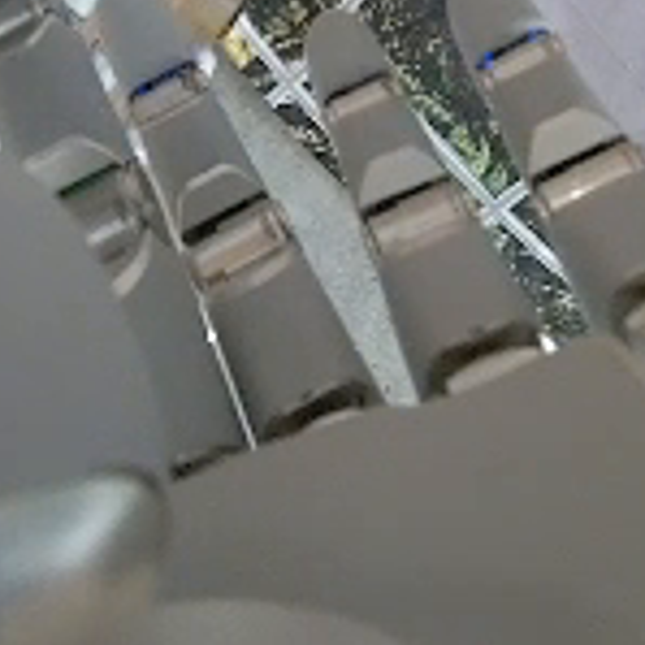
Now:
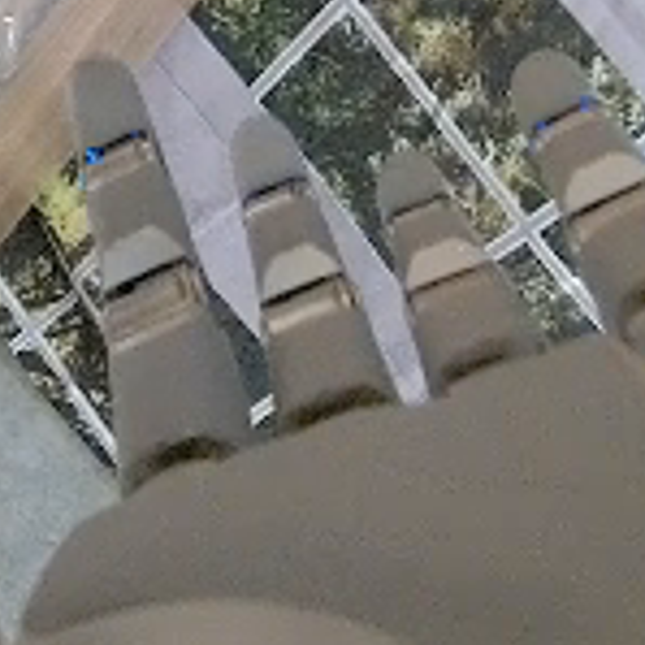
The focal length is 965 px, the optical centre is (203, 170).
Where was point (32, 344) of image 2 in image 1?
[291, 97]
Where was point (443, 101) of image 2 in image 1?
out of view
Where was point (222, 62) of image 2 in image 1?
out of view
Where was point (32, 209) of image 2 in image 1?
out of view
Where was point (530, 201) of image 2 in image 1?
out of view
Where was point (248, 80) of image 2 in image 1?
out of view
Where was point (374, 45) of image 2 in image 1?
out of view
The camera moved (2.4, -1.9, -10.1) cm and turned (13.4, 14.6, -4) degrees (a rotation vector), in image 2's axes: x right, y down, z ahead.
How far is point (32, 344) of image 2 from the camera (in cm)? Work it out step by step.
In image 1: (291, 97)
Lens distortion: small, but non-square pixels can throw off triangulation
Depth ≈ 99.6 cm
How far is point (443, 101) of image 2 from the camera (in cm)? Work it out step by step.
In image 1: out of view, so can't triangulate
Depth ≈ 67.9 cm
